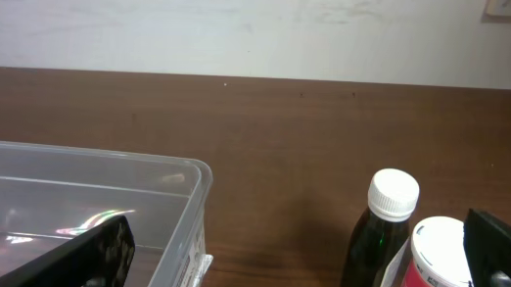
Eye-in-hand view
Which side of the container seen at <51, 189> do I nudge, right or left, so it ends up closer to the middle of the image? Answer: left
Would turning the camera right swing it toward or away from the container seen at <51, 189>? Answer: away from
